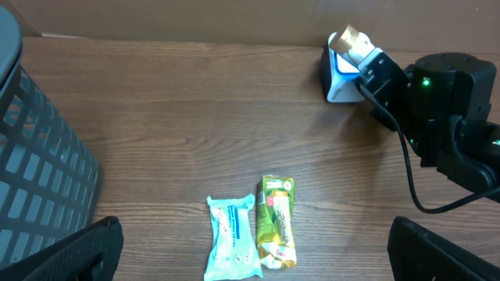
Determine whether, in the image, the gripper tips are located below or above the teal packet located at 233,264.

The gripper tips appear above the teal packet located at 233,264 in the image.

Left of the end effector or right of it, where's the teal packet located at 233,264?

Confirmed: left.

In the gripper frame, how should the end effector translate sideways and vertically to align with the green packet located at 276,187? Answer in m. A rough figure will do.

To line the gripper up with the green packet located at 276,187 in its own frame, it should move 0.04 m to the right and 0.17 m down.

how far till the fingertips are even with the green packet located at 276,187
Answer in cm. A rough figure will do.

26 cm ahead.

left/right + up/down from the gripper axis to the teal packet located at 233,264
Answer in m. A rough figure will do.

Aligning the claw with the teal packet located at 233,264 in the tool frame takes 0.03 m to the left and 0.25 m down.

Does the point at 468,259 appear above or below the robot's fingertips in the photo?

In the photo, the point at 468,259 is below the robot's fingertips.

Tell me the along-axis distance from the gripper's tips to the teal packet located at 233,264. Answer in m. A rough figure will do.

About 0.18 m along the axis.

